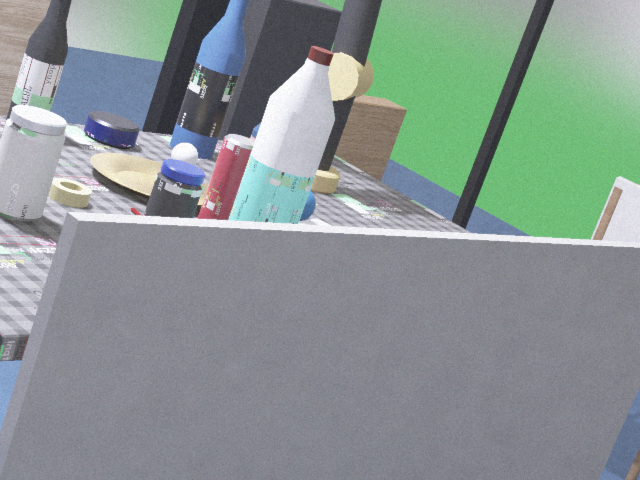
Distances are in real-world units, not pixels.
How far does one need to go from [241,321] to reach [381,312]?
0.765ft

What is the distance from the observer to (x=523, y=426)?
203.0cm

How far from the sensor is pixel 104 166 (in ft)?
6.630

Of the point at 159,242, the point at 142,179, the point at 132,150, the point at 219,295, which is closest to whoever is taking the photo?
the point at 159,242

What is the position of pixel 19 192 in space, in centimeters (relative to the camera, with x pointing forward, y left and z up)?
(168.4, 36.9, 5.8)

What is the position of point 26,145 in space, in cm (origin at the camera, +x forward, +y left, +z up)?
(166.7, 35.6, 11.5)

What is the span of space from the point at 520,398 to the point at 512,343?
121mm

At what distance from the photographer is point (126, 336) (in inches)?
54.41

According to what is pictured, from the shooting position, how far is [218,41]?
225.1 cm

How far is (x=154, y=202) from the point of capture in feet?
5.808

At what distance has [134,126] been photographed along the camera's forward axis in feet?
7.252

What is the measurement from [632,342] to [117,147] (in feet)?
2.853

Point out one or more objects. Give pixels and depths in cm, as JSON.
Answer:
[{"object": "jar", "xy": [29, 161], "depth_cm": 167.3}, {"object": "bottle", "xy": [288, 146], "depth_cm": 172.4}]

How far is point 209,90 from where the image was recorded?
7.438 feet

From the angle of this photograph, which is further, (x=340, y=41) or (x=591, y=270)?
(x=340, y=41)

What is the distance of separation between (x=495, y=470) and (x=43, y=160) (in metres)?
0.819

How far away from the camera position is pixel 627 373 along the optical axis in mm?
2189

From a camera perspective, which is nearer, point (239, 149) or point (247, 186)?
point (247, 186)
